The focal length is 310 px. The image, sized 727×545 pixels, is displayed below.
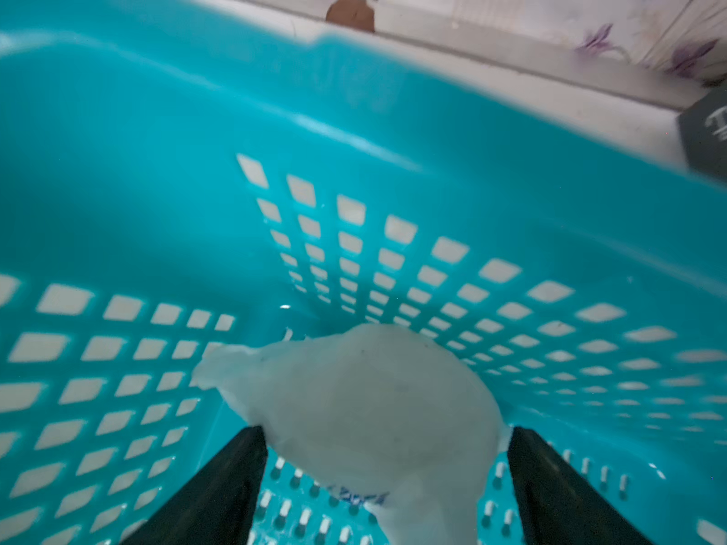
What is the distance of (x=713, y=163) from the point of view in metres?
0.148

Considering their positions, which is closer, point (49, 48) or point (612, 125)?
point (49, 48)

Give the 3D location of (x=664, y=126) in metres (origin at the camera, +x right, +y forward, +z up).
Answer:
(0.176, 0.167, 0.079)

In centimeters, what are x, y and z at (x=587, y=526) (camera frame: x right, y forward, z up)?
(4.6, 6.0, -4.9)

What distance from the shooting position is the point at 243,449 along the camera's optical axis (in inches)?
3.52

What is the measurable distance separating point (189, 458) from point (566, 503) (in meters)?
0.146

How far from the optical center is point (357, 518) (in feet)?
0.439

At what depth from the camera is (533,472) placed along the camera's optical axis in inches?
3.12

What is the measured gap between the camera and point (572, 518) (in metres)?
0.064

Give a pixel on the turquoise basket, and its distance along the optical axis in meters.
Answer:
(132,165), 0.063 meters

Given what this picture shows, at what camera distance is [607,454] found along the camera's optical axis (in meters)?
0.135

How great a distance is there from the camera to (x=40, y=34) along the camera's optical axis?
0.156 ft

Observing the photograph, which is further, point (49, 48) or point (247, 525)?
point (247, 525)

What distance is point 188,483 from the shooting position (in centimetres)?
7.7

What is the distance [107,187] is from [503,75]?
0.196 metres

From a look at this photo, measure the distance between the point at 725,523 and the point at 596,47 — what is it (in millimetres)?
245

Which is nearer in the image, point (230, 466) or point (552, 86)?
point (230, 466)

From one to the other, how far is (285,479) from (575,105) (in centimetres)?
23.9

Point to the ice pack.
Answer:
[358,397]
